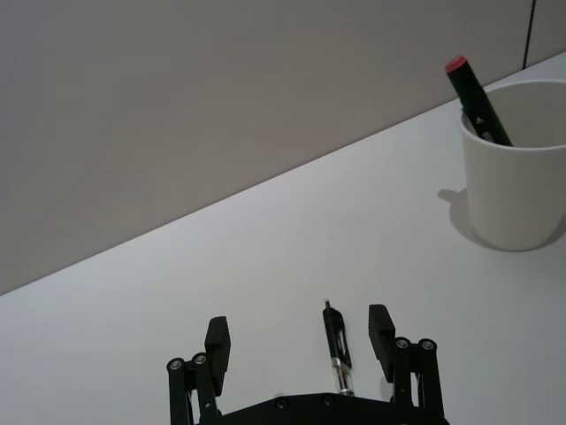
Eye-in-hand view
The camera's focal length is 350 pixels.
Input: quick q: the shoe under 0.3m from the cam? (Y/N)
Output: I'd need a view that shows the shoe, and this one doesn't.
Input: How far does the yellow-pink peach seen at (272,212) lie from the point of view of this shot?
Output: No yellow-pink peach in view, so I can't say.
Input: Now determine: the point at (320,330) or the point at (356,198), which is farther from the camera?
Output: The point at (356,198)
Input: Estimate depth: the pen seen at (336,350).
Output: 0.256m
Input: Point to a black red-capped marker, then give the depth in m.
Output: (475,93), 0.242m
